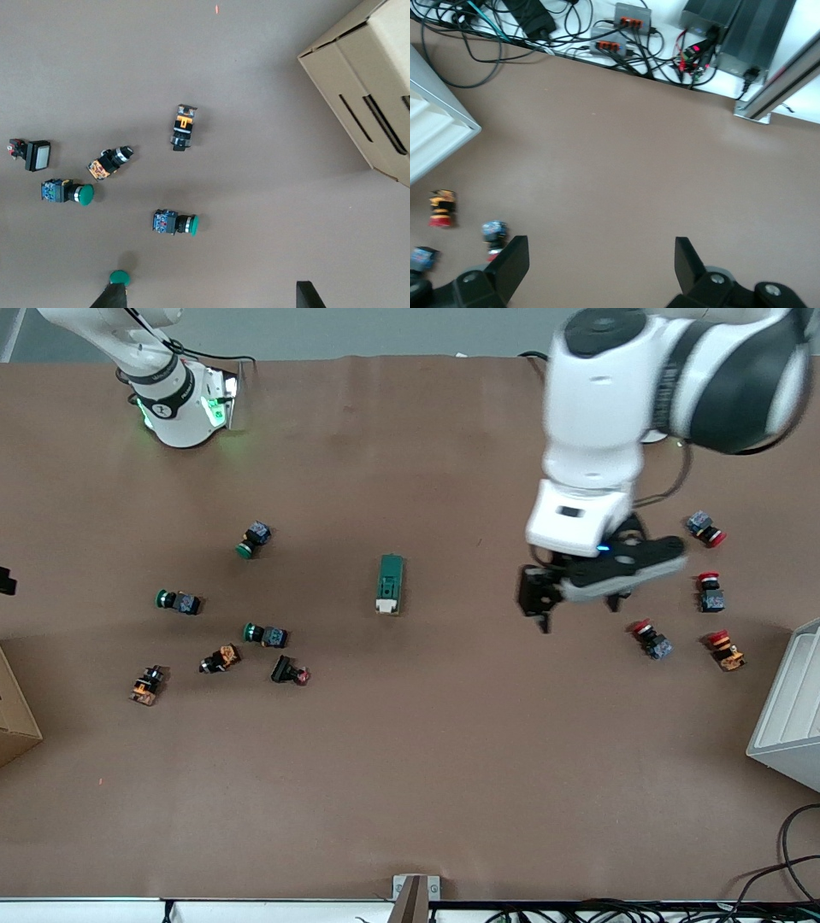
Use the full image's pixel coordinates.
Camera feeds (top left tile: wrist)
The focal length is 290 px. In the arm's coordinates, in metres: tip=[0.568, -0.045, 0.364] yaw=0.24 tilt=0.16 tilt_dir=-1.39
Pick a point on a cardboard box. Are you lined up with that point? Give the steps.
Cardboard box: at (408, 97)
Spot straight below the gripper: (224, 158)
Error right in the image ~ 0.171 m
Error up in the image ~ 0.102 m
Image right, in the arm's axes = (cos(yaw), sin(yaw)) = (cos(0.24), sin(0.24)) = (0.971, 0.238)
Image up, in the arm's axes = (-sin(yaw), cos(yaw)) = (-0.238, 0.971)
Move = error right * image right + error up * image up = 0.171 * (0.971, 0.238) + 0.102 * (-0.238, 0.971) = (0.142, 0.140) m
New position = tip + move = (0.568, -0.045) + (0.142, 0.140) = (0.710, 0.095) m
Distance to move = sqrt(0.142**2 + 0.140**2) = 0.199 m
Lined up (within 0.02 m)? 0.199 >= 0.02, so no
